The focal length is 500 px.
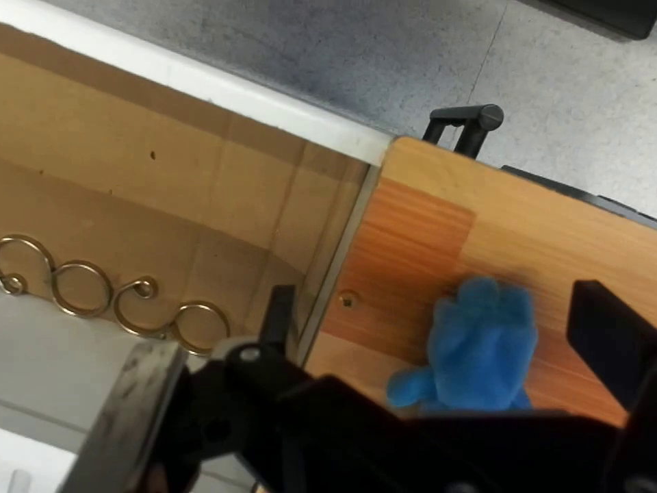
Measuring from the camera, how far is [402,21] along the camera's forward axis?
2.321 feet

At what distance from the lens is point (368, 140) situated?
0.191 meters

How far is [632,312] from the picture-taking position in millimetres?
130

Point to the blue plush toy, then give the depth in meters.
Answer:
(482,349), 0.144 meters

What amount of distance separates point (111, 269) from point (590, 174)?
66.5 centimetres

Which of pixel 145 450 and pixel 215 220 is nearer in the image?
pixel 145 450

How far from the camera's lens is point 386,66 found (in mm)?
721

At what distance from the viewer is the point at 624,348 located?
127 mm

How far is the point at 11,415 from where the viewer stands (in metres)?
0.225

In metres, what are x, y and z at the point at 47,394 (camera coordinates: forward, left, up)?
(0.246, 0.133, -0.070)

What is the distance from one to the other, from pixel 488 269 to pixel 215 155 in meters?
0.171

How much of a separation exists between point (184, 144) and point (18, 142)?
95 millimetres

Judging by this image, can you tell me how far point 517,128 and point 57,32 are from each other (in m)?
0.647

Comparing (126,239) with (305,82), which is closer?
(126,239)

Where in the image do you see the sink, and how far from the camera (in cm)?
(182, 76), 19.5 cm

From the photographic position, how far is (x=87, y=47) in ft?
0.638

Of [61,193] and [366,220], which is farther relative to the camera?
[61,193]

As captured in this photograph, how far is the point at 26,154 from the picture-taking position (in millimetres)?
296

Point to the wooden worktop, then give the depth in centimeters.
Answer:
(572, 233), 17.5 centimeters

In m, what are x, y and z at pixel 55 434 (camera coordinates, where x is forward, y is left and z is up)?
(0.222, 0.117, -0.081)
